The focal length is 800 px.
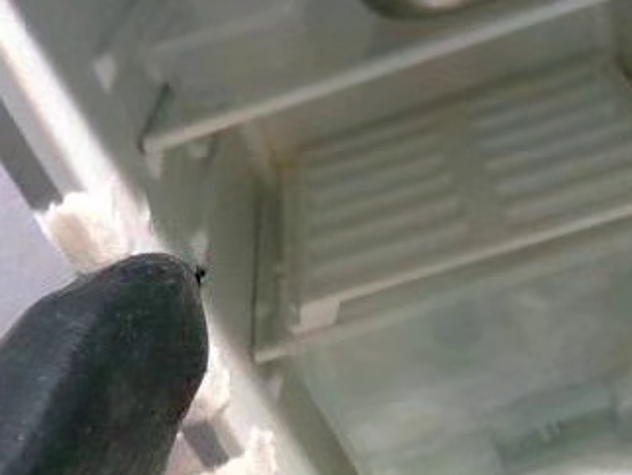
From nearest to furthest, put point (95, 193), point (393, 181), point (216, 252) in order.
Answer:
point (95, 193), point (216, 252), point (393, 181)

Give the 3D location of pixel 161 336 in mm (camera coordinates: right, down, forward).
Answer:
(-17, 11, 89)

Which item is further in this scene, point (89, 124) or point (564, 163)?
point (564, 163)

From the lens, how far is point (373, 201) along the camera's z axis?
649 mm

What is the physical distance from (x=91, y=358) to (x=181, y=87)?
442 millimetres

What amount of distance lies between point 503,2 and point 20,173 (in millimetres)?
290

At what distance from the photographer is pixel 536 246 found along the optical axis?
0.550 meters

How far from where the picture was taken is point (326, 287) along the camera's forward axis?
1.894ft

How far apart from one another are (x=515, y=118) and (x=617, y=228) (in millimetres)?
171

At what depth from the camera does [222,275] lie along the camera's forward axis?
0.562 m

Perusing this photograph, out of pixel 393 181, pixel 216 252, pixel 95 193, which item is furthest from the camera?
pixel 393 181

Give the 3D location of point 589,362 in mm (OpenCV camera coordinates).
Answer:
(216, 99, 610)

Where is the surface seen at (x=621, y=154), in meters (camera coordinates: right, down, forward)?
(0.228, -0.062, 0.579)

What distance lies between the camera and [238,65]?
1.596 feet

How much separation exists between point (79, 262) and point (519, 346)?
1.087 feet

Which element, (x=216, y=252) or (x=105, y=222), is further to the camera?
(x=216, y=252)

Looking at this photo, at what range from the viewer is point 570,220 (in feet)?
1.768

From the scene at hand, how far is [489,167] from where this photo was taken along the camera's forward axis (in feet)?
2.060

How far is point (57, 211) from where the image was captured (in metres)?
0.408

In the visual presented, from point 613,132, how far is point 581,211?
0.101 metres

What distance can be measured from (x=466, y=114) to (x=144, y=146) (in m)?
0.327

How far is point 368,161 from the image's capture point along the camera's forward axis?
0.702 meters

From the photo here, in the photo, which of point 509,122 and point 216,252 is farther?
point 509,122
